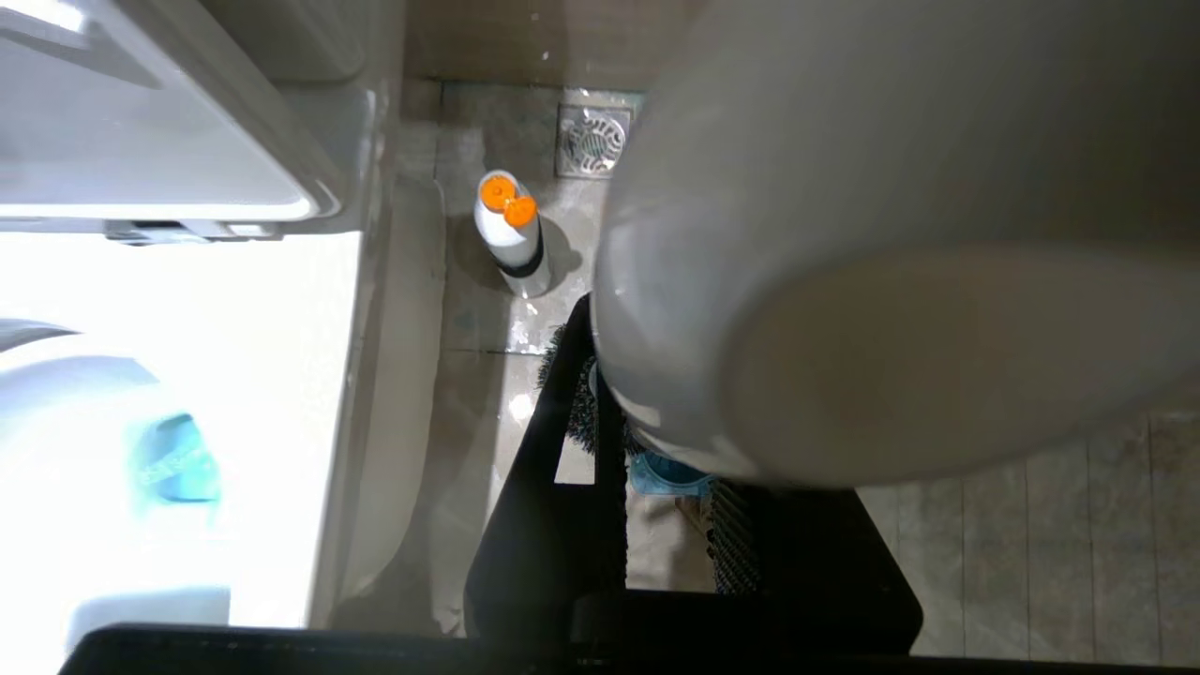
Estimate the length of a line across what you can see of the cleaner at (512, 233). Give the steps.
Actual size ≈ 5.2 cm
Endpoints: (484, 240), (540, 227)
Apparent size = √((540 − 484)² + (240 − 227)²) = 57 px
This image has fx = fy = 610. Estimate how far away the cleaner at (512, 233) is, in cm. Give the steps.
Depth = focal length × actual size / apparent size = 610 × 5.2 / 57 = 55.6 cm
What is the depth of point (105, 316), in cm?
35.7
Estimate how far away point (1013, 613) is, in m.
0.729
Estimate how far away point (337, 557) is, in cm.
36.8
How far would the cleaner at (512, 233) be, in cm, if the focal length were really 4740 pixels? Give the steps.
Depth = focal length × actual size / apparent size = 4740 × 5.2 / 57 = 432.4 cm
